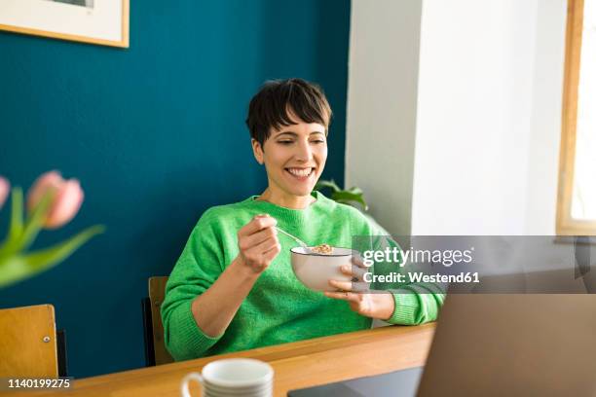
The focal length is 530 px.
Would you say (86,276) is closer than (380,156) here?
Yes

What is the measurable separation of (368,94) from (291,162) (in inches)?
37.5

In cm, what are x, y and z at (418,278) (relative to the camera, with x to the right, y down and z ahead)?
(31, 21, 139)

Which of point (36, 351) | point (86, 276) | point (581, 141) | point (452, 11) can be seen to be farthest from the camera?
point (581, 141)

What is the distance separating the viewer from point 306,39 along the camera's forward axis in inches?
83.0

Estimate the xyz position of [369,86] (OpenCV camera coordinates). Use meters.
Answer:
(0.29, -0.46, 2.17)

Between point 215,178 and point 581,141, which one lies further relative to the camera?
point 581,141

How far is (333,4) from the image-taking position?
218 centimetres

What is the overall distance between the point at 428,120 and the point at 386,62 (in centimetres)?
29

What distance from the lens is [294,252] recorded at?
0.99m

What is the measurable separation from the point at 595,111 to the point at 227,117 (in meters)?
1.69

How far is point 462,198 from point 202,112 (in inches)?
43.1

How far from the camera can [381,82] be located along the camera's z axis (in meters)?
2.13

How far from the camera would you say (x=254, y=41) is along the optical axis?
198 cm

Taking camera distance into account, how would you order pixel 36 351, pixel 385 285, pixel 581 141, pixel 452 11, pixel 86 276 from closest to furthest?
pixel 36 351, pixel 385 285, pixel 86 276, pixel 452 11, pixel 581 141

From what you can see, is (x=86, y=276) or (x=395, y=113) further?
(x=395, y=113)

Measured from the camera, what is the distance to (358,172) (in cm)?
223

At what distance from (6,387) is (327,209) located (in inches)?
34.0

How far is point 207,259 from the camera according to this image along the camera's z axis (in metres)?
1.23

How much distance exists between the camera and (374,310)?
1.15 m

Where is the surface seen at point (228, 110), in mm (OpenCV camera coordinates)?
(-253, -320, 1932)

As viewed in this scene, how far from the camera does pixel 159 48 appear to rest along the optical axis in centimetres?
178

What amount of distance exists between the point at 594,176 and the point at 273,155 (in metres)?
1.79
